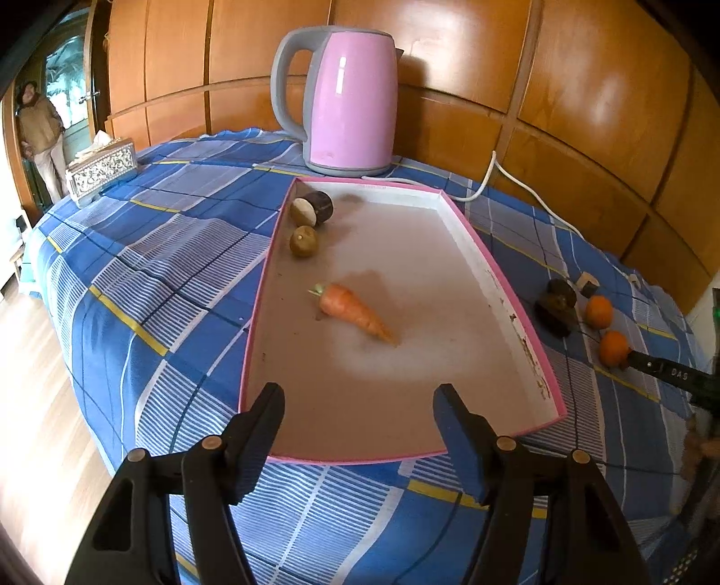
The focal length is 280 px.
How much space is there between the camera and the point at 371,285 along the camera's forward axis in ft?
0.745

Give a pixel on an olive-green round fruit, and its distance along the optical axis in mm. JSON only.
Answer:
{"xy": [304, 241], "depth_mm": 226}

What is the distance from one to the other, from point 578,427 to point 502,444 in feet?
0.557

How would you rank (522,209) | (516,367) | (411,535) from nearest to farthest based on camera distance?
(411,535), (516,367), (522,209)

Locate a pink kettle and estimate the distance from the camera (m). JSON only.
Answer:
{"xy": [347, 97], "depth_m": 0.296}

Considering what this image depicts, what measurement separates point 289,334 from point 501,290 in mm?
174

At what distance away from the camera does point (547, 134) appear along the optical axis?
35.6cm

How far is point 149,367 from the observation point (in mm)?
154

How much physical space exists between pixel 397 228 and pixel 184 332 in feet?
0.767

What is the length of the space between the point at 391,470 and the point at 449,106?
0.578m

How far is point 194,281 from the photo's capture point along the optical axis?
0.209 m

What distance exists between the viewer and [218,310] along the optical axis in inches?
7.55

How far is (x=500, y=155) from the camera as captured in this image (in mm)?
431

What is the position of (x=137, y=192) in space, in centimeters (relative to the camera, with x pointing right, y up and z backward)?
(-40.2, 22.0, -34.7)

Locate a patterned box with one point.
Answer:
(101, 171)

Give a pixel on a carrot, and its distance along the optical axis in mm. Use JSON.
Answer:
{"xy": [356, 313], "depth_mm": 188}

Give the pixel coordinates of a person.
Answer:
(41,135)

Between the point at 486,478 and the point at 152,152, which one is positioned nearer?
the point at 486,478

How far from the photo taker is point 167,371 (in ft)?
0.508

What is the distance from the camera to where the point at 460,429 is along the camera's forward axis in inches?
3.20

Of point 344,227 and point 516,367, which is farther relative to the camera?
point 344,227

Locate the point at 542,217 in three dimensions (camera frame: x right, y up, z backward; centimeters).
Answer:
(34.8, 18.1, -41.5)

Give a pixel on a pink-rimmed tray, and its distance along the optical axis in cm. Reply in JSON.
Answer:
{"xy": [435, 270], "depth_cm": 25.2}
